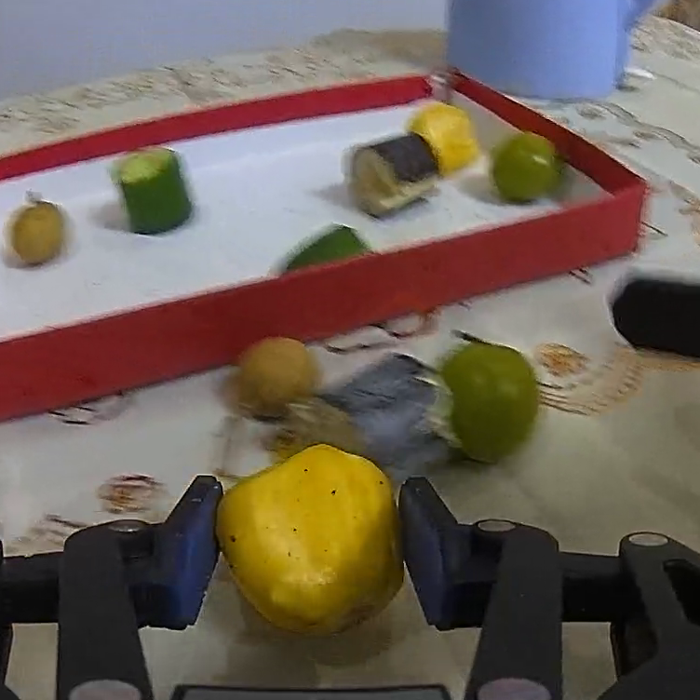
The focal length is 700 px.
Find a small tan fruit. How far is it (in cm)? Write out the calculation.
Location: (277, 372)
Edges: (234, 406), (309, 351)
Apparent size = sqrt((309 - 234)^2 + (406 - 351)^2) = 93 px
Real size ≈ 3.1 cm
Depth = focal length * real size / apparent size = 700 * 3.1 / 93 = 23.3 cm
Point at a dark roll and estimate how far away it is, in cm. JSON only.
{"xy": [397, 172], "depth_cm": 31.8}
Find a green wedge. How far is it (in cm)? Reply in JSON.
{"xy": [329, 249], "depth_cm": 25.3}
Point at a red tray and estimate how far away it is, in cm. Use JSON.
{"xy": [262, 316], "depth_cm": 24.1}
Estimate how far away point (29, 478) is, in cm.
21.0
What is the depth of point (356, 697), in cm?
6.2
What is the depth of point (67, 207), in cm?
36.4
